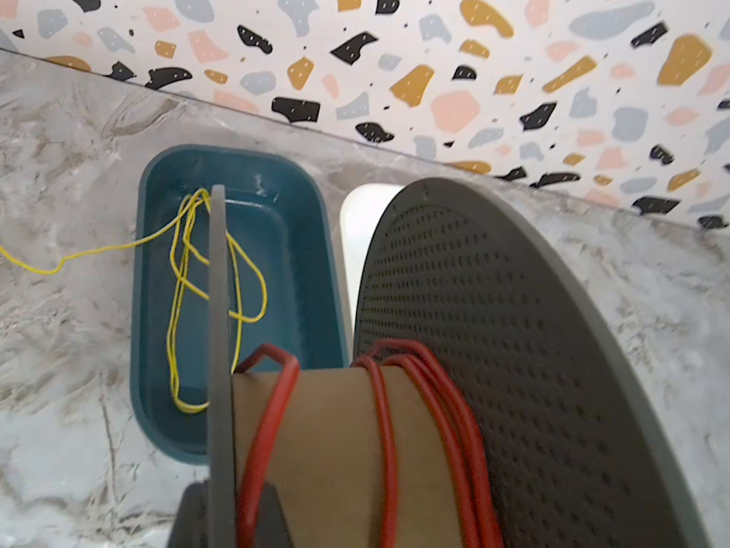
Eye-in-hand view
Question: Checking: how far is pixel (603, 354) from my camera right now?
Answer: 0.096 m

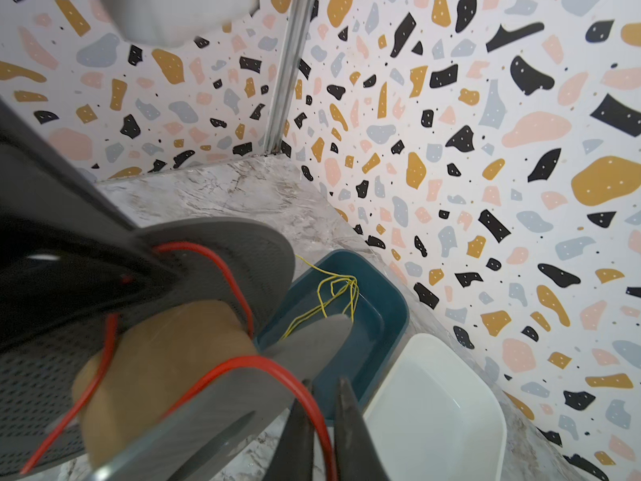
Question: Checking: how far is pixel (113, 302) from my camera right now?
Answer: 0.111 m

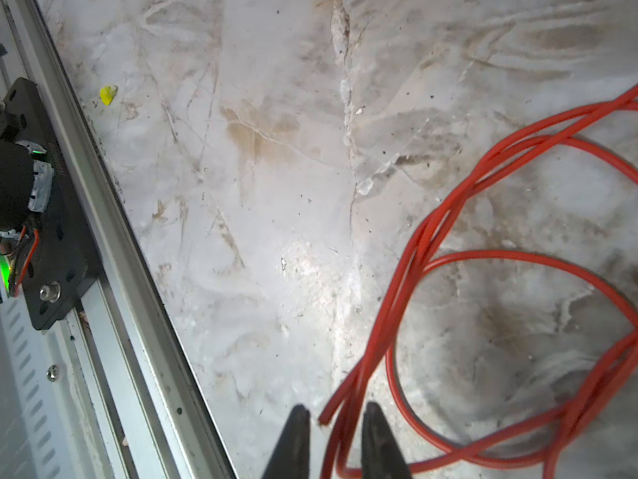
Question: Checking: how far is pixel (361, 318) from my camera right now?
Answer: 0.168 m

